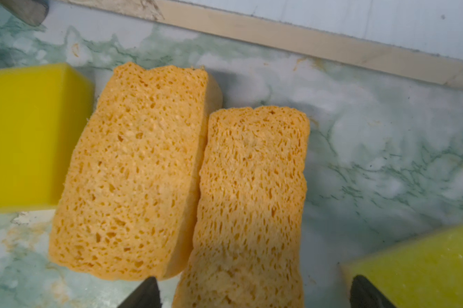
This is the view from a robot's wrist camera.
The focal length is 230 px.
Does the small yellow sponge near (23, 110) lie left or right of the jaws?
The answer is left.
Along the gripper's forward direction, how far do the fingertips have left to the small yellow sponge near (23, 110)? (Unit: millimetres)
79 millimetres ahead.
